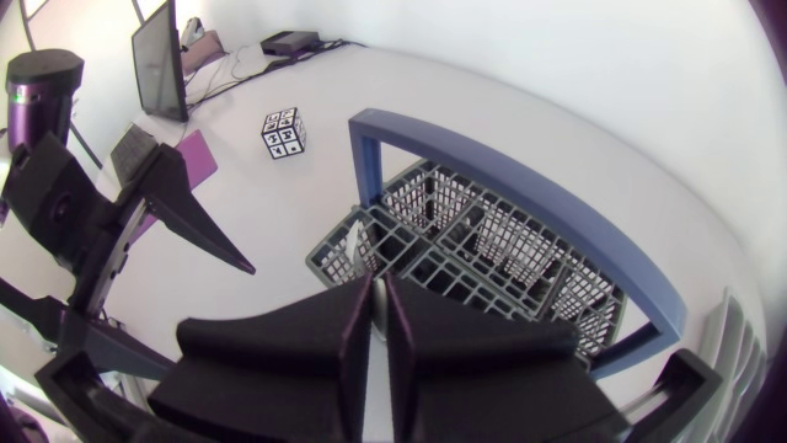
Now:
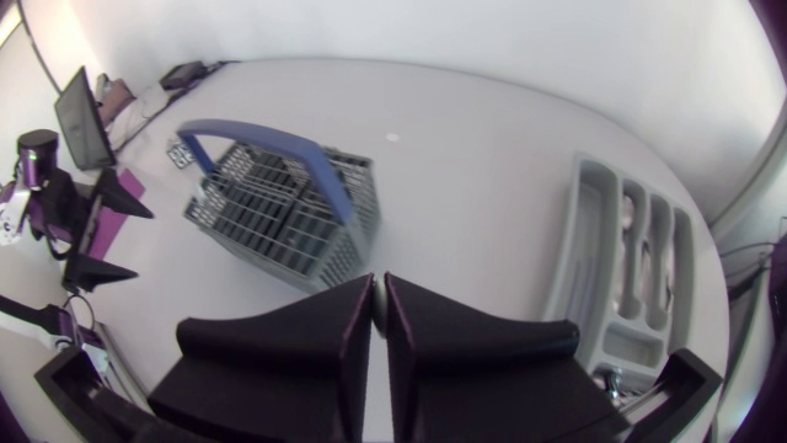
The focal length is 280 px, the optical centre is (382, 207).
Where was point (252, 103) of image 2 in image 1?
[387, 102]
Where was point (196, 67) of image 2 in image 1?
[309, 37]
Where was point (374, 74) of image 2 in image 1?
[544, 115]
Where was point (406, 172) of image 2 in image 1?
hidden
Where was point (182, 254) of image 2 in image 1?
[259, 289]
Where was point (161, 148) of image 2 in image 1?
[250, 120]
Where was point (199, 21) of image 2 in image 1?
out of view
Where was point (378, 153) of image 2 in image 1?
hidden
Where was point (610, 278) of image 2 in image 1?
out of view
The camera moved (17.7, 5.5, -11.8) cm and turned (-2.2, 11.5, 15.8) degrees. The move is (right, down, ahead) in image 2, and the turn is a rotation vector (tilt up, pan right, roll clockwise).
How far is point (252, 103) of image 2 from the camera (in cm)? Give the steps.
Same point in image 1: (387, 102)
Lens distortion: too large to triangulate
Depth by eye ≈ 62.8 cm
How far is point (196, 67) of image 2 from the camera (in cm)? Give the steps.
Same point in image 1: (309, 37)
Lens distortion: too large to triangulate
Depth by eye ≈ 79.8 cm
